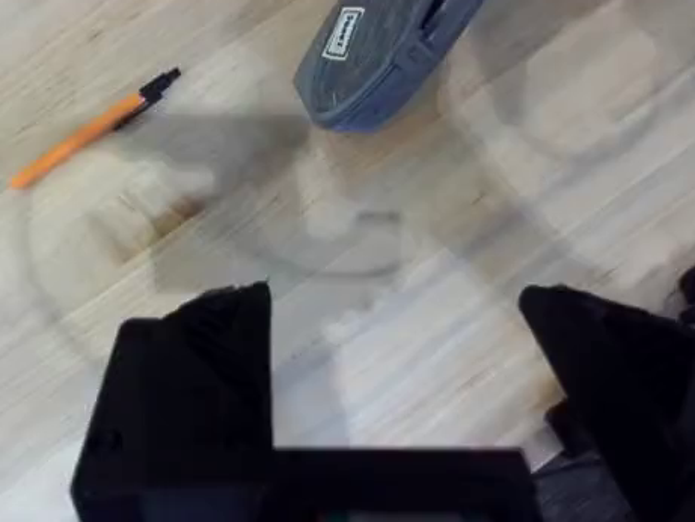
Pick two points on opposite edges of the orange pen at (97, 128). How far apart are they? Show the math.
Physical size ≈ 14.7 cm
Edge pixels: (11, 186), (179, 74)
Size in the image = √((179 - 11)² + (186 - 74)²) = 202 px
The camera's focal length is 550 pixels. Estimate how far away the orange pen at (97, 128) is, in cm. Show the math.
Depth = focal length · physical size / size in the image = 550 · 14.7 / 202 = 40.0 cm
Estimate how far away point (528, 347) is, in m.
0.48
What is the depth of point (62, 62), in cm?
39.4
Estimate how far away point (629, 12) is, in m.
0.46
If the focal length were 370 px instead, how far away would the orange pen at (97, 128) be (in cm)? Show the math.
Depth = focal length · physical size / size in the image = 370 · 14.7 / 202 = 26.9 cm
